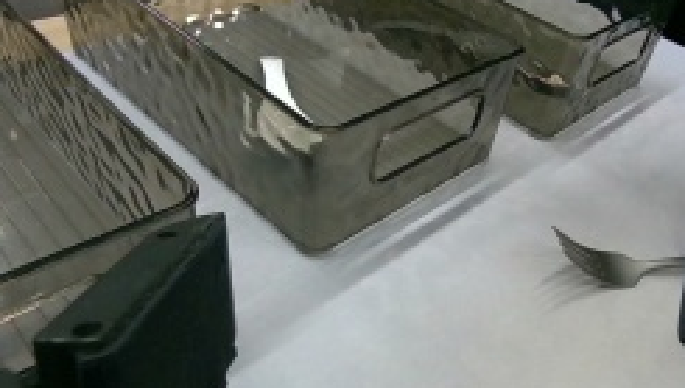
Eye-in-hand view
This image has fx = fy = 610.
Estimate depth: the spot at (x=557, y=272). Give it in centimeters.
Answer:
30.7 centimeters
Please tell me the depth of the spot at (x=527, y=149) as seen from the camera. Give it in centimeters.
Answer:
39.2 centimeters
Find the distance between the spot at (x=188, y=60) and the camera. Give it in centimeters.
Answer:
31.0 centimeters
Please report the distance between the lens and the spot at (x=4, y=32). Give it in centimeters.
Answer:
33.8 centimeters
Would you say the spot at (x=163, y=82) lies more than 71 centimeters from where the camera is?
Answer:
No
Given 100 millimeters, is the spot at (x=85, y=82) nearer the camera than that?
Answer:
No
